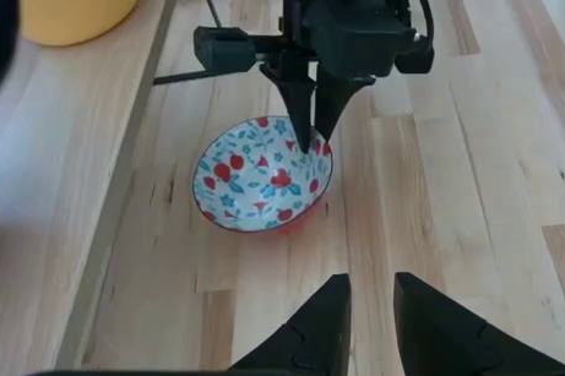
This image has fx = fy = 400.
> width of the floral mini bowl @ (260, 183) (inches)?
4.8
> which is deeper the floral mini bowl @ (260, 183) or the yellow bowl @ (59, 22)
floral mini bowl
